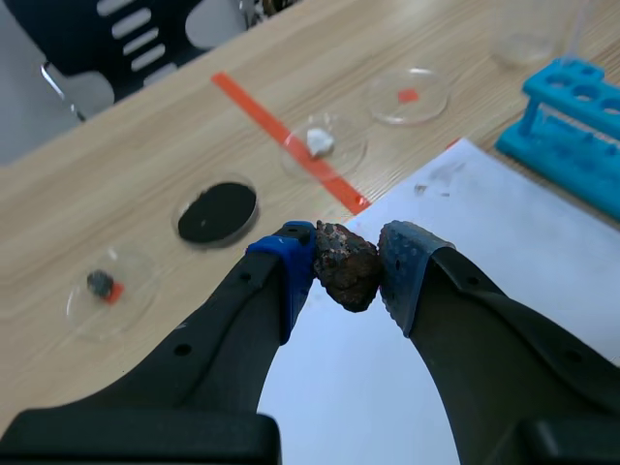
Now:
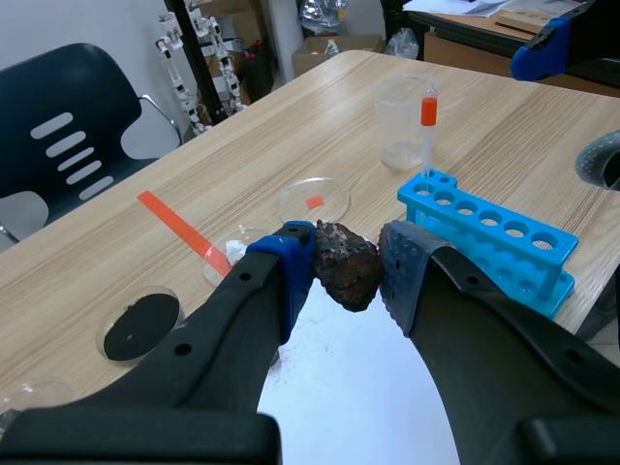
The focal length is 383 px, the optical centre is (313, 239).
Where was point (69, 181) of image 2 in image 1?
[133, 65]
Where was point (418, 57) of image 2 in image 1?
out of view
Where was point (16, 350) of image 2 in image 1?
[99, 218]
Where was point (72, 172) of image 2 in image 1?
[136, 56]
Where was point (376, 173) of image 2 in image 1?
[483, 68]
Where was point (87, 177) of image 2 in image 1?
[151, 63]
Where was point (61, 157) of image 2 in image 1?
[126, 38]
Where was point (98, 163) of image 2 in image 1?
[161, 47]
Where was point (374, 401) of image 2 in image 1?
hidden
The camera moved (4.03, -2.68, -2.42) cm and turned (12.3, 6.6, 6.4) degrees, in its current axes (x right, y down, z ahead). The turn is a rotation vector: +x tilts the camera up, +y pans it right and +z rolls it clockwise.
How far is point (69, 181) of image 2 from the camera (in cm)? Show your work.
Match in image 1: (133, 65)
Lens distortion: small
With the camera's turn undone = (133, 65) rotated by (-12.3, -6.6, -6.4) degrees = (76, 172)
Parallax in y = 172 - 181 = -9 px, too small to triangulate
Estimated depth ~ 111.6 cm
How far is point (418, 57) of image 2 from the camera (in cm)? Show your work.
Match in image 1: out of view, so can't triangulate
Estimated depth ~ 219.1 cm
